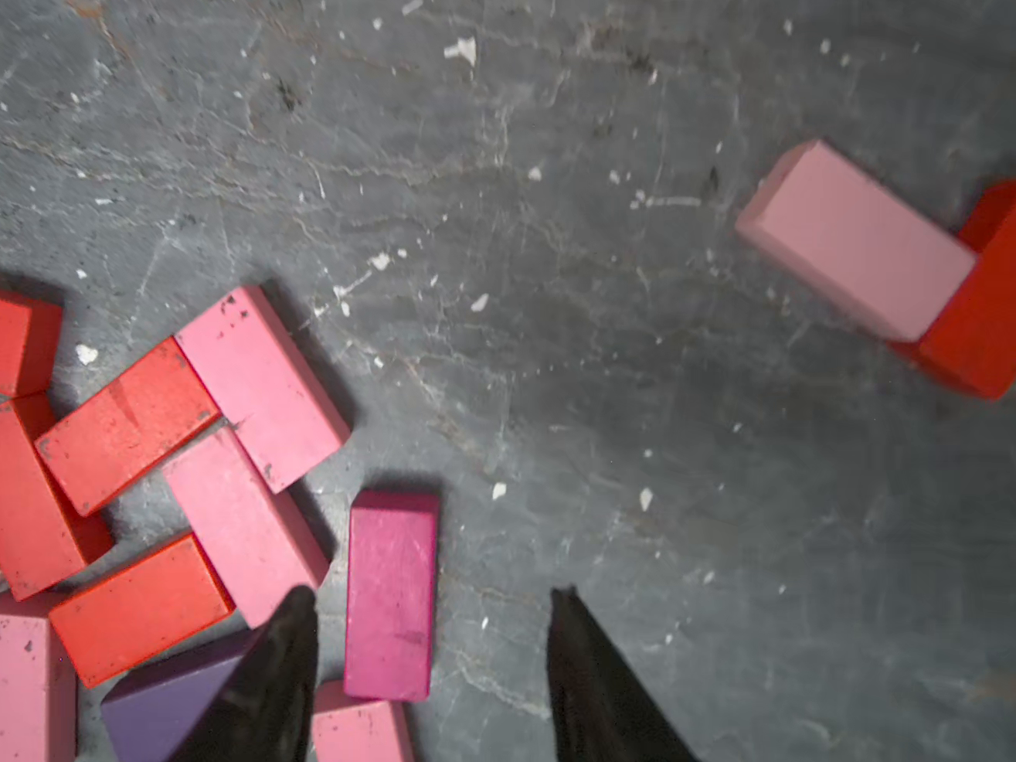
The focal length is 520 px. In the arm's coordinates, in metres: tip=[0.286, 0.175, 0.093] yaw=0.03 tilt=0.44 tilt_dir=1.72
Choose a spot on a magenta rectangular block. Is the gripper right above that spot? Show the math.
Magenta rectangular block: pixel (396, 519)
Where the gripper would land: (455, 463)
Offset right in the picture ≈ -0.018 m
Offset up in the picture ≈ -0.013 m
Picture right, in the arm's axes = (cos(yaw), sin(yaw)) = (cos(0.03), sin(0.03)) = (1.000, 0.030)
Picture up, in the arm's axes = (-sin(yaw), cos(yaw)) = (-0.030, 1.000)
Move = offset right × picture right + offset up × picture up = -0.018 × (1.000, 0.030) + (-0.013) × (-0.030, 1.000) = (-0.018, -0.014) m
New position = tip + move = (0.286, 0.175) + (-0.018, -0.014) = (0.268, 0.161) m
Length of the move = √((-0.018)² + (-0.014)²) = 0.023 m
Lined up (within 0.02 m)? 0.023 ≥ 0.02, so no
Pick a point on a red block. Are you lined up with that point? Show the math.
Red block: pixel (45, 542)
Where the gripper would land: (455, 463)
Offset right in the picture ≈ -0.141 m
Offset up in the picture ≈ -0.025 m
Picture right, in the arm's axes = (cos(yaw), sin(yaw)) = (cos(0.03), sin(0.03)) = (1.000, 0.030)
Picture up, in the arm's axes = (-sin(yaw), cos(yaw)) = (-0.030, 1.000)
Move = offset right × picture right + offset up × picture up = -0.141 × (1.000, 0.030) + (-0.025) × (-0.030, 1.000) = (-0.140, -0.029) m
New position = tip + move = (0.286, 0.175) + (-0.140, -0.029) = (0.146, 0.146) m
Length of the move = √((-0.140)² + (-0.029)²) = 0.143 m
Lined up (within 0.02 m)? 0.143 ≥ 0.02, so no
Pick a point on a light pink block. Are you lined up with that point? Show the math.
Light pink block: pixel (824, 220)
Where the gripper would land: (455, 463)
Offset right in the picture ≈ 0.112 m
Offset up in the picture ≈ 0.078 m
Picture right, in the arm's axes = (cos(yaw), sin(yaw)) = (cos(0.03), sin(0.03)) = (1.000, 0.030)
Picture up, in the arm's axes = (-sin(yaw), cos(yaw)) = (-0.030, 1.000)
Move = offset right × picture right + offset up × picture up = 0.112 × (1.000, 0.030) + 0.078 × (-0.030, 1.000) = (0.110, 0.081) m
New position = tip + move = (0.286, 0.175) + (0.110, 0.081) = (0.396, 0.256) m
Length of the move = √(0.110² + 0.081²) = 0.137 m
Lined up (within 0.02 m)? 0.137 ≥ 0.02, so no
